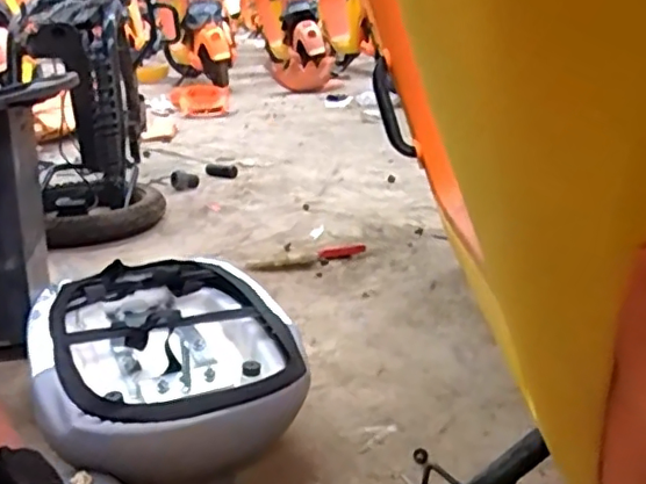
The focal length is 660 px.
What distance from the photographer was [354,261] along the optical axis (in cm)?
120.6

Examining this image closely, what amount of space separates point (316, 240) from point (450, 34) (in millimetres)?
1072

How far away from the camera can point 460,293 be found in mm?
1058

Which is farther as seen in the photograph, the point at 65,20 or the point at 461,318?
the point at 65,20

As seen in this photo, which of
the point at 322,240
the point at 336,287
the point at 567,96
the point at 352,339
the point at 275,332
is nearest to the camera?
the point at 567,96

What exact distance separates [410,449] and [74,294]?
16.90 inches

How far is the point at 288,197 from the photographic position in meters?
1.694

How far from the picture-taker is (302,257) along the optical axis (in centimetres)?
120.0

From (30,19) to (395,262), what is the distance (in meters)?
0.847

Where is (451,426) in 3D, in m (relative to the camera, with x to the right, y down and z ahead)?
(0.140, 0.201, 0.718)

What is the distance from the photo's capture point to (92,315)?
795 millimetres

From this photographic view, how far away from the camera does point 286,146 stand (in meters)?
2.090

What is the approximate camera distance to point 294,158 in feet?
6.442

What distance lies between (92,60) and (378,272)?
671 millimetres

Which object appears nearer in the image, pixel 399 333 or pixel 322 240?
pixel 399 333

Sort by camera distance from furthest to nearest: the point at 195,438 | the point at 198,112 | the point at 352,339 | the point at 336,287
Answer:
the point at 198,112, the point at 336,287, the point at 352,339, the point at 195,438

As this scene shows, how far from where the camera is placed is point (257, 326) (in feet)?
2.461

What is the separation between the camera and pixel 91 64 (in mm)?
1246

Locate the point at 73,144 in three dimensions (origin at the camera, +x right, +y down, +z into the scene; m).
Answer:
(-0.613, -0.240, 1.612)

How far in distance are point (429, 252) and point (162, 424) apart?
77.4 centimetres

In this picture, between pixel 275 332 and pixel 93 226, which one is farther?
pixel 93 226

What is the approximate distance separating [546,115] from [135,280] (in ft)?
2.474

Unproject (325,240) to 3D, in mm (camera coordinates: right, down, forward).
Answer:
(5, -2, 1265)
